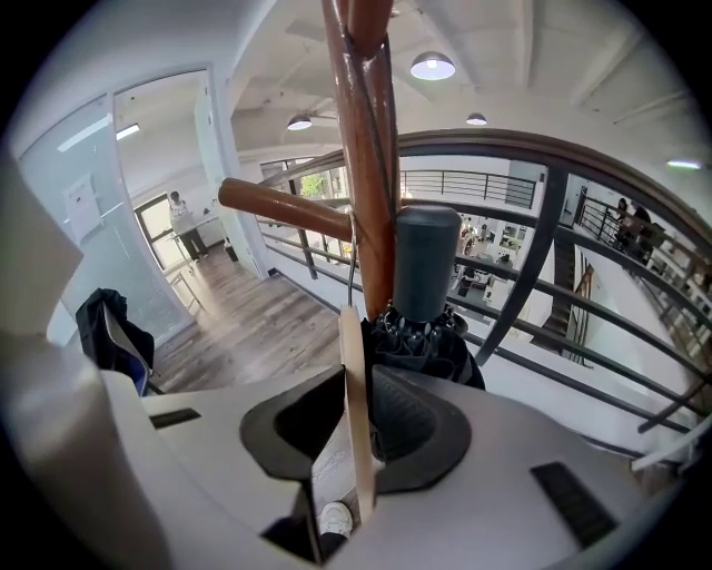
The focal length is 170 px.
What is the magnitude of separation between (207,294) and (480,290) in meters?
5.94

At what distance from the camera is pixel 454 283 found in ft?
15.00

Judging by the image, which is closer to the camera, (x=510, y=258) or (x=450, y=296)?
(x=450, y=296)

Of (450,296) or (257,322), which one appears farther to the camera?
(257,322)

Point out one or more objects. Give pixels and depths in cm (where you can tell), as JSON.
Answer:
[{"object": "hanger", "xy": [353, 346]}, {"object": "dark folded umbrella", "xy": [428, 279]}, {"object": "peg", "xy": [279, 206], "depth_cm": 10.4}]

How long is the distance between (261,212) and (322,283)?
4.489ft

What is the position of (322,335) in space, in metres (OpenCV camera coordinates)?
(-0.242, 0.342, 1.058)

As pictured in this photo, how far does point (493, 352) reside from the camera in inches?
23.67

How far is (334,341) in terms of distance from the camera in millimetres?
1012

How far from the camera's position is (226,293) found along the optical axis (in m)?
1.64

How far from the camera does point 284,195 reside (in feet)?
0.34

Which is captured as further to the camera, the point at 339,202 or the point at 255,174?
the point at 255,174

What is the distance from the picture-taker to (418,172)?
5167mm

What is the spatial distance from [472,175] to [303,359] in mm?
6565

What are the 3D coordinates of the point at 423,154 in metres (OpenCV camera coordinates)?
(0.206, -0.415, 0.440)

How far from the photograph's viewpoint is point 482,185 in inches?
164.56

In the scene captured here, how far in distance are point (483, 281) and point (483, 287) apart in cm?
25.5

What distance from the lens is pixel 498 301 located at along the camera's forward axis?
360.6cm
